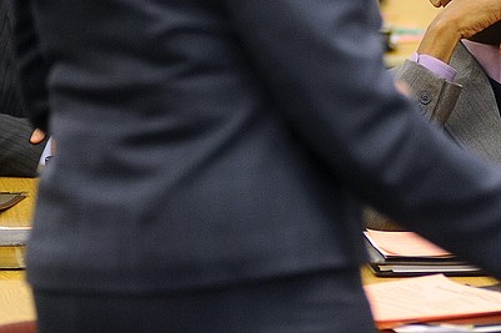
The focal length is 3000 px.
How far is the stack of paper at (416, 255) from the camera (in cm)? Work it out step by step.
Edges: (372, 271), (482, 272)
True size ≈ 14.3 cm
Size in the image = √((482 - 372)² + (272 - 271)²) = 110 px
Distance = focal length × true size / size in the image = 3000 × 14.3 / 110 = 390.0 cm
